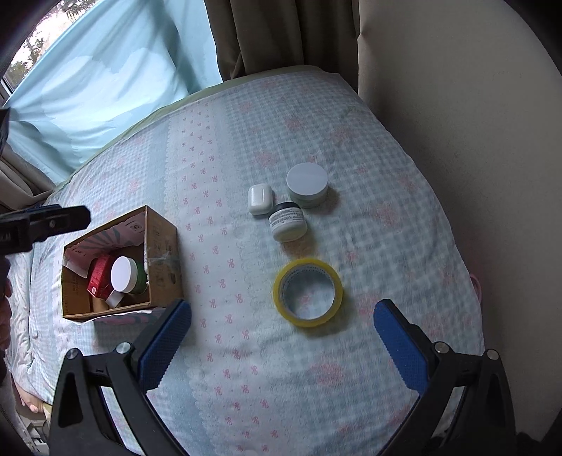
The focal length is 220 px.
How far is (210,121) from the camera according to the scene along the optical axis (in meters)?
0.481

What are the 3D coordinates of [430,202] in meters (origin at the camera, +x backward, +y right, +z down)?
(-0.327, 0.278, -0.069)

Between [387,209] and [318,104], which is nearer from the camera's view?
[387,209]

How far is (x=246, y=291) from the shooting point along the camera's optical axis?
331 millimetres

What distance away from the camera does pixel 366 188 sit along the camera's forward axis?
35.2 cm

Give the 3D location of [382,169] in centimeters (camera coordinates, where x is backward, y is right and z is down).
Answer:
(-36.3, 19.3, -13.4)

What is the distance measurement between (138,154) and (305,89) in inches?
20.05

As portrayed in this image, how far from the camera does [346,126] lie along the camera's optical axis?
0.409 m

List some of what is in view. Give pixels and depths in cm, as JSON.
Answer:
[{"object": "yellow tape roll", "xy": [308, 293], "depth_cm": 31.2}, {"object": "small jar", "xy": [288, 222], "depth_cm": 30.5}, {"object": "bed", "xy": [369, 368], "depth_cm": 25.3}, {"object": "cardboard box", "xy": [163, 253], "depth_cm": 31.8}]

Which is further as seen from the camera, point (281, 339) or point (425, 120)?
point (425, 120)

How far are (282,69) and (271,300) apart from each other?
68.6 cm

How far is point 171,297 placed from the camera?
0.303m

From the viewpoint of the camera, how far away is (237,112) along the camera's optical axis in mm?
477

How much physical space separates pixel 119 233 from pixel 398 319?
444 mm

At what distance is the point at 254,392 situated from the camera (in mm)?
267

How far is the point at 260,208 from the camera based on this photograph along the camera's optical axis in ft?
1.179

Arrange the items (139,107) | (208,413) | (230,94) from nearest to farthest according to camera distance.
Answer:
(208,413) → (230,94) → (139,107)

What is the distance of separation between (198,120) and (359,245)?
514 mm
